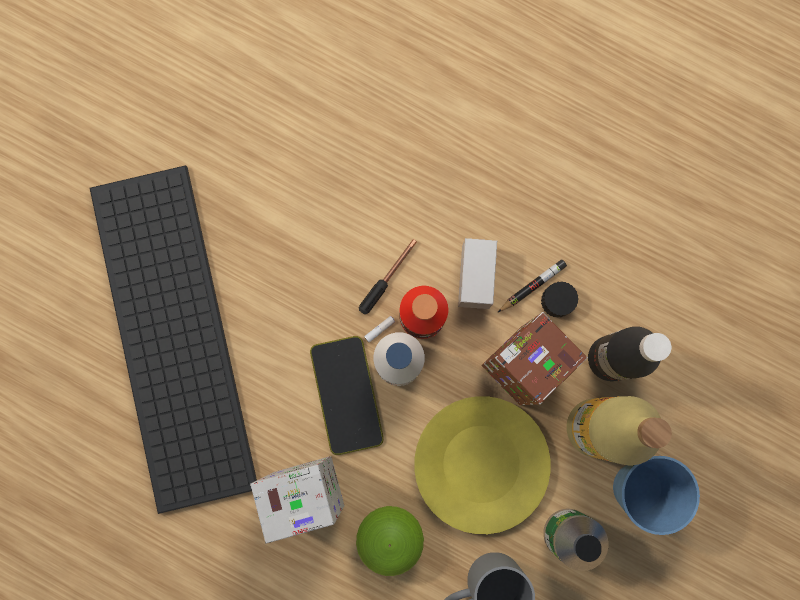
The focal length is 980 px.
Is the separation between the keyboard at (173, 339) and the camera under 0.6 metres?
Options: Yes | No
No
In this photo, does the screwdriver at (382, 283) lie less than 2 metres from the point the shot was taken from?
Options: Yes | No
Yes
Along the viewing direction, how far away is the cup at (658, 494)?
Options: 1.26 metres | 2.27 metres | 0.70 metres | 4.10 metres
1.26 metres
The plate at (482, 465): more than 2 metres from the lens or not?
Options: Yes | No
No
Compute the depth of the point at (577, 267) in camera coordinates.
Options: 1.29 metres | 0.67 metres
1.29 metres
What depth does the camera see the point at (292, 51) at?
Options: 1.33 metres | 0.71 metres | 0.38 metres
1.33 metres
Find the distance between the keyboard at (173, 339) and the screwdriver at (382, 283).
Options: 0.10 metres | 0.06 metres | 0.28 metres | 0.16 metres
0.28 metres
